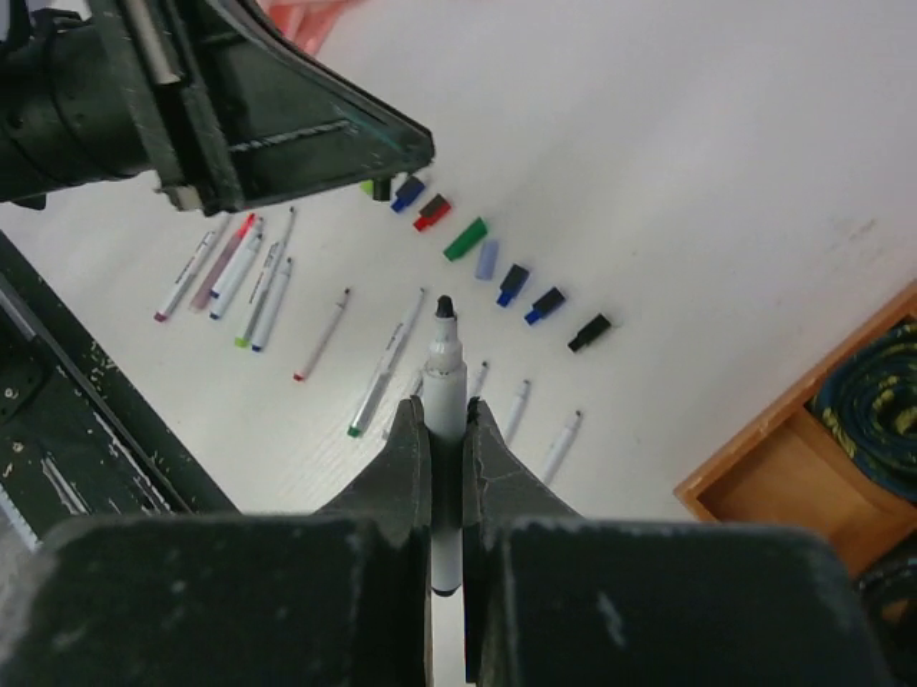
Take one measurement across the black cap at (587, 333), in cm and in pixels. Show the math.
True size ≈ 3.4 cm
Endpoints: (569, 349), (606, 319)
Size in pixels = √((606 − 569)² + (349 − 319)²) = 48 px
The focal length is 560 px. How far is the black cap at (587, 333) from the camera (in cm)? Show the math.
Depth = focal length × true size / size in pixels = 560 × 3.4 / 48 = 39.7 cm
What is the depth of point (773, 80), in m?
0.42
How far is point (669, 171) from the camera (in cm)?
42.4
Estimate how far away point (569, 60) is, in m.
0.46
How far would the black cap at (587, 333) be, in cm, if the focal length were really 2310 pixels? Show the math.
Depth = focal length × true size / size in pixels = 2310 × 3.4 / 48 = 163.6 cm
